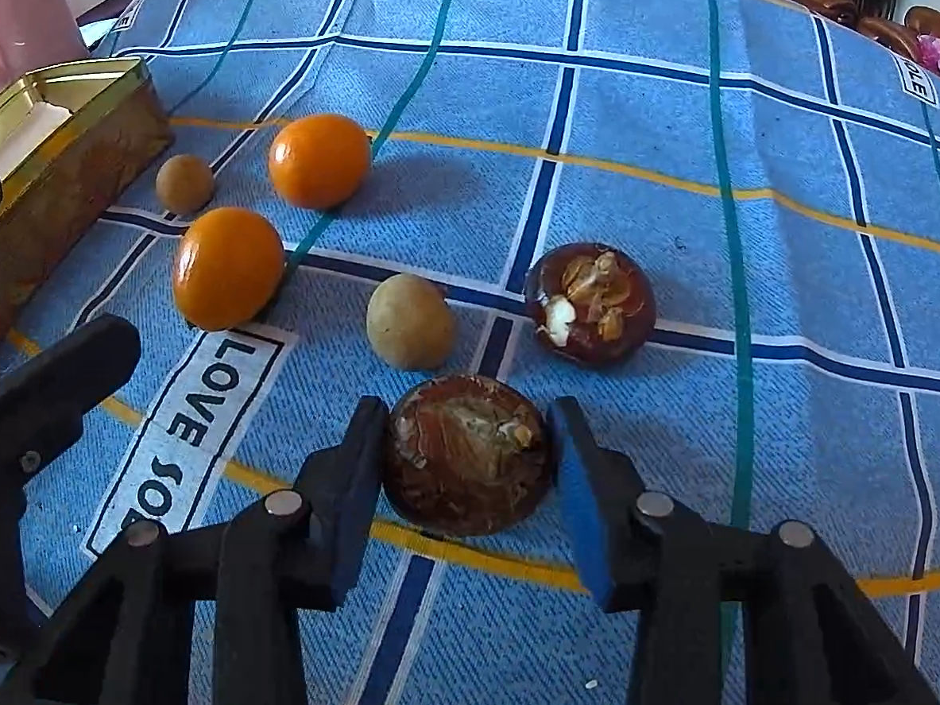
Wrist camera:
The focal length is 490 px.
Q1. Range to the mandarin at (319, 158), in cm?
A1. 16.8

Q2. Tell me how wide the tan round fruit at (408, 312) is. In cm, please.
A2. 2.4

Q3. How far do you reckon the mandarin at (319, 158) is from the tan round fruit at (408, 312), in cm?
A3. 7.6

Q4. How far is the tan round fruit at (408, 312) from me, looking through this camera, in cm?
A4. 12.9

